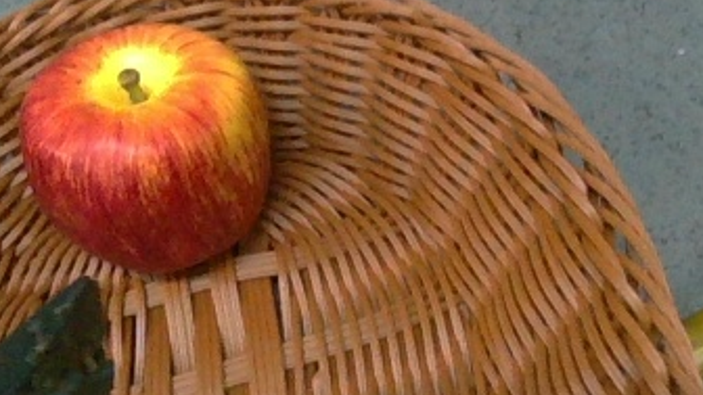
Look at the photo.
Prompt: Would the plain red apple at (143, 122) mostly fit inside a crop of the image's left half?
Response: yes

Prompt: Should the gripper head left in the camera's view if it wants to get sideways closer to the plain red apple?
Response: yes

